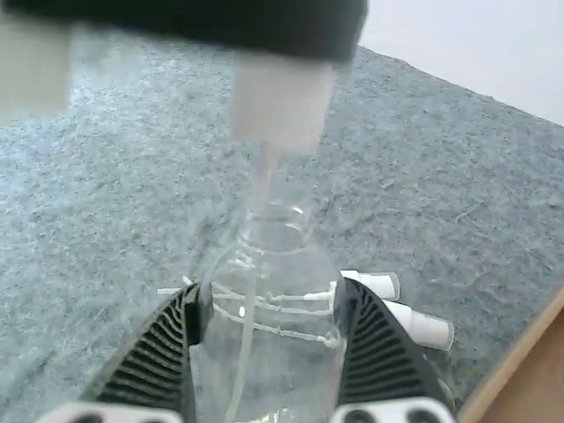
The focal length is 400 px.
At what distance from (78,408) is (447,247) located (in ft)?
0.843

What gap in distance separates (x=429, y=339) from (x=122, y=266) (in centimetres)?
19.7

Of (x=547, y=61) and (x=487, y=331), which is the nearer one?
(x=487, y=331)

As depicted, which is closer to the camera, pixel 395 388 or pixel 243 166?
pixel 395 388

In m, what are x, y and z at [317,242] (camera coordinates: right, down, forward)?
(0.019, 0.021, 0.272)

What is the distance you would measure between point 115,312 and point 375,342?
198mm

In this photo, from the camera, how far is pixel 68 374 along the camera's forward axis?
0.731ft

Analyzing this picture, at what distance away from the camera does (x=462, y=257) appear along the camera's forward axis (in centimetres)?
27.5

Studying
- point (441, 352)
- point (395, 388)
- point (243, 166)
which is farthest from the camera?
point (243, 166)

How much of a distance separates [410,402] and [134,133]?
331mm

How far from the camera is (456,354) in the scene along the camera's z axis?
23.2cm

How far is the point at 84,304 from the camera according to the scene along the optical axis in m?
0.248

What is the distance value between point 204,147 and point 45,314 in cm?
16.7

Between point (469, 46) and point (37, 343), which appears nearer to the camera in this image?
point (37, 343)

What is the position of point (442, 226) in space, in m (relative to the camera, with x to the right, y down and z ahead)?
(0.112, 0.010, 0.292)

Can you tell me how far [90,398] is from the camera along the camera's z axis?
76 mm

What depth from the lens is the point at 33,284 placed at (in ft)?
0.845

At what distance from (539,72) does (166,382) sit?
16.90 inches

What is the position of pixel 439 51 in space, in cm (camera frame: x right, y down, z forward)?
(16.1, -17.3, 43.0)

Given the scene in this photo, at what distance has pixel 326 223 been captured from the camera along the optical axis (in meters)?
0.291

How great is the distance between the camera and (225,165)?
322mm

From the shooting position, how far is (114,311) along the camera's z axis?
0.803 ft

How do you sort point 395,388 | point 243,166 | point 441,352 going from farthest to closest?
point 243,166, point 441,352, point 395,388
